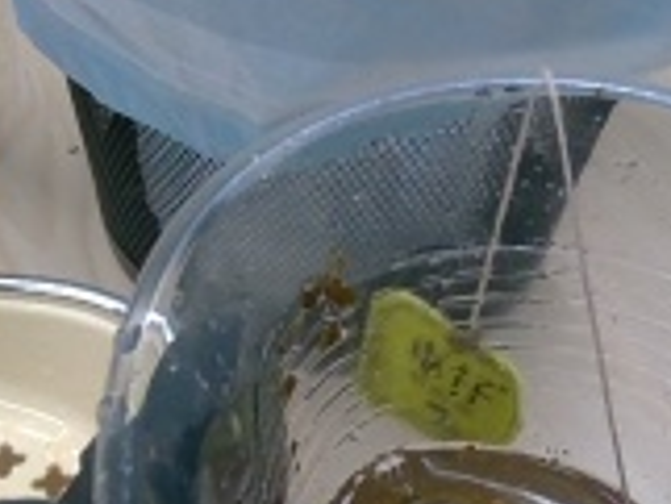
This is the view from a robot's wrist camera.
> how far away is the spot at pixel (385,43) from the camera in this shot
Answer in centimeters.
~18.4 cm
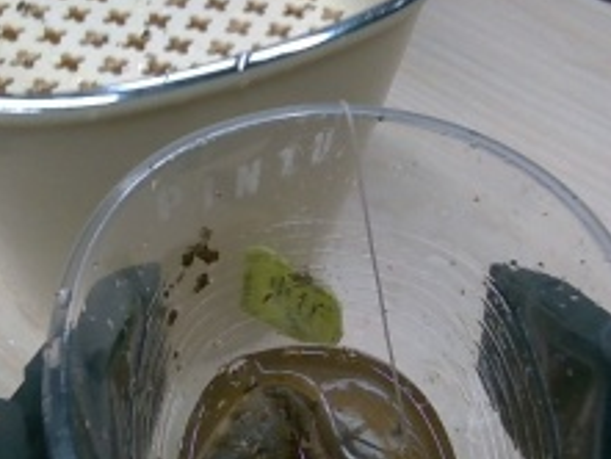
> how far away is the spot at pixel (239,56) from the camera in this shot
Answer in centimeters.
~11.8 cm
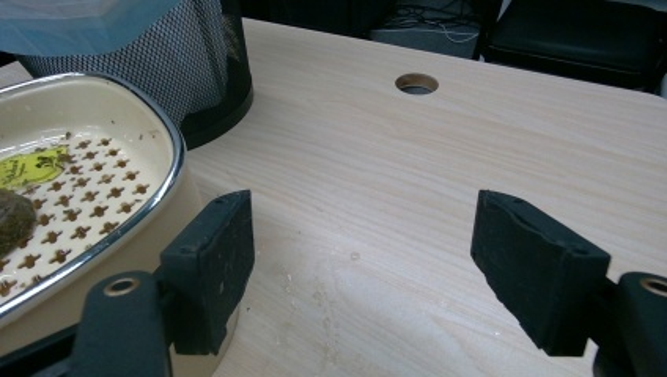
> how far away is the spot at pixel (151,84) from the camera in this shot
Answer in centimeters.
~28.1 cm
